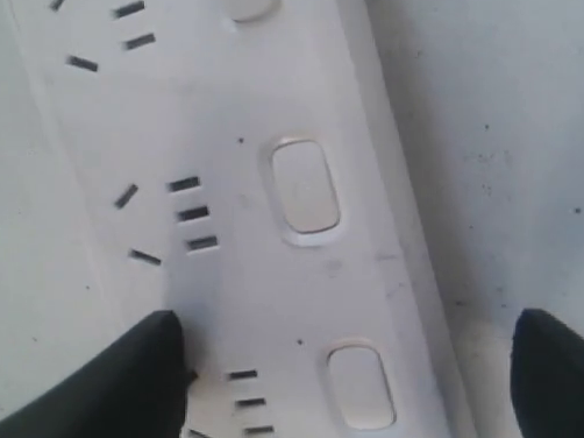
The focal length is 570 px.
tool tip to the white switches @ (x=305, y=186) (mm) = 36
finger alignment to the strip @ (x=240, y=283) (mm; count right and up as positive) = (-22, +15)
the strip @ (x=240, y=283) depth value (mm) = 117
